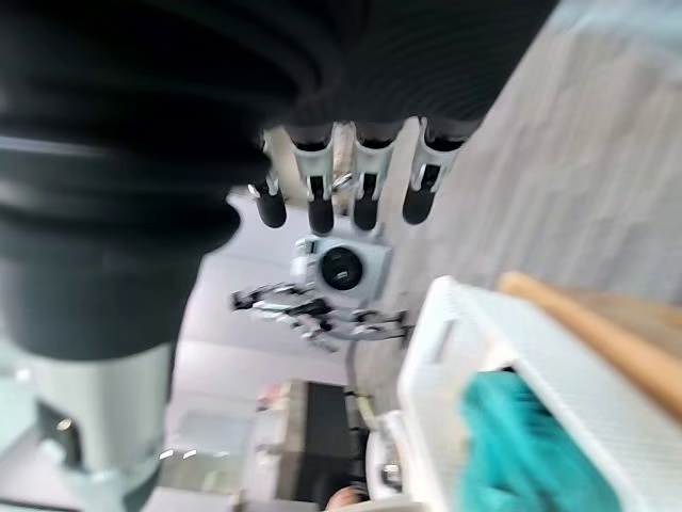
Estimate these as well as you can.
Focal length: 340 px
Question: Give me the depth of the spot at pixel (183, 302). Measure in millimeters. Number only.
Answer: 78

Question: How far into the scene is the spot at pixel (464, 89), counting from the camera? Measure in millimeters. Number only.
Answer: 72

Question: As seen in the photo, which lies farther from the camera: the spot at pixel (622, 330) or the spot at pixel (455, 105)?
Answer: spot at pixel (622, 330)

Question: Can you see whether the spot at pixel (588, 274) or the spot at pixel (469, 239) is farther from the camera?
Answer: spot at pixel (469, 239)

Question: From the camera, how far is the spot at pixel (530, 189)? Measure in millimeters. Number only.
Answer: 1092

